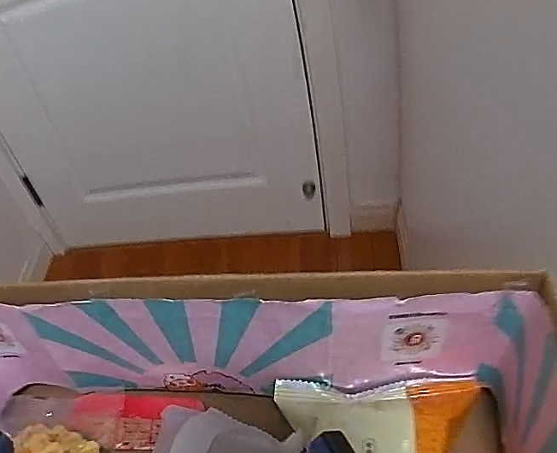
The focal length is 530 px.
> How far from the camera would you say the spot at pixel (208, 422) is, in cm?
Roughly 23 centimeters.
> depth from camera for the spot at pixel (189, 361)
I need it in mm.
Roughly 258 millimeters.
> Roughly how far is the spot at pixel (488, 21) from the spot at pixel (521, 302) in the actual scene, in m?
Roughly 0.33 meters.
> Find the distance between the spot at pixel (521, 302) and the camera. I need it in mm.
Roughly 211 millimeters.
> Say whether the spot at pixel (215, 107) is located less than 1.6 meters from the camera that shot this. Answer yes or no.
Yes.
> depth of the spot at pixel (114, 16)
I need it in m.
Roughly 0.96 meters.
